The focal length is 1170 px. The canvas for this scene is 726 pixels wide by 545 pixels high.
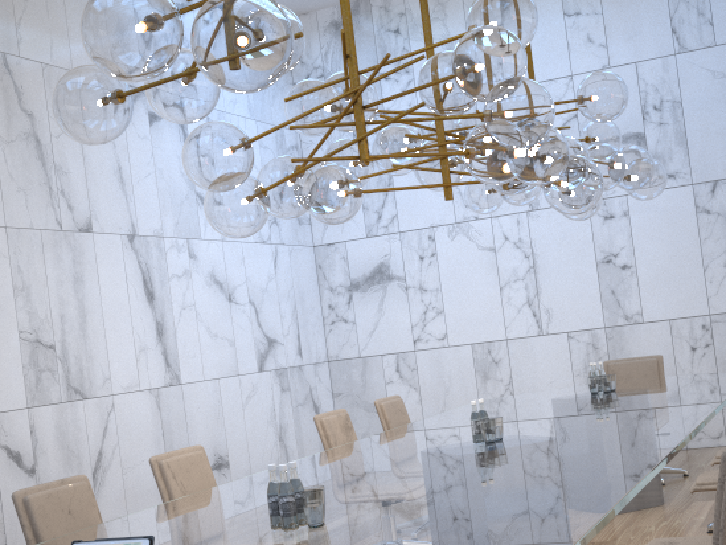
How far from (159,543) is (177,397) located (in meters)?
5.98

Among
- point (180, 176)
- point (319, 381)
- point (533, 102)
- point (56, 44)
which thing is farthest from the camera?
point (319, 381)

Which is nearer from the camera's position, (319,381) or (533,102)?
(533,102)

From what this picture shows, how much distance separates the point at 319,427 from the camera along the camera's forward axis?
722cm

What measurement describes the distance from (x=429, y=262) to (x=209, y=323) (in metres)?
2.76

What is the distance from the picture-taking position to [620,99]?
639 cm

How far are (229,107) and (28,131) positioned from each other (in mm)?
3155

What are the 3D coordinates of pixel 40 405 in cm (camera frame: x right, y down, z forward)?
(-224, 92, 812)

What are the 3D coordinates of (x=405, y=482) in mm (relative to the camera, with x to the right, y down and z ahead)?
(168, 833, 4630)

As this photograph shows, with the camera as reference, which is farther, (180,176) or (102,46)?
(180,176)

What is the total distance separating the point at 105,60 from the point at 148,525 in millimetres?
1855

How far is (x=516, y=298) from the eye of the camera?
38.8ft

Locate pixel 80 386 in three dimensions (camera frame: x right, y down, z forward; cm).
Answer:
(-207, 84, 856)

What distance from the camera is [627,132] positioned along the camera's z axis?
11.4m

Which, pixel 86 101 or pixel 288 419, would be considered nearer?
pixel 86 101

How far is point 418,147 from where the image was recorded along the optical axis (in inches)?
255

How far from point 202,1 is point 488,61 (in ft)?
3.74

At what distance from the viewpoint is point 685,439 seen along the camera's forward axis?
4.87 meters

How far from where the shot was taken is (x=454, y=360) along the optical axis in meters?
12.1

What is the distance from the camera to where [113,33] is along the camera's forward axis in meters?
3.18

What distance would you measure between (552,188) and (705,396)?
7.16 feet

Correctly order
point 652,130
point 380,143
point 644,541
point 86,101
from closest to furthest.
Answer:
point 86,101, point 380,143, point 644,541, point 652,130

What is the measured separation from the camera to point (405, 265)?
12281 mm
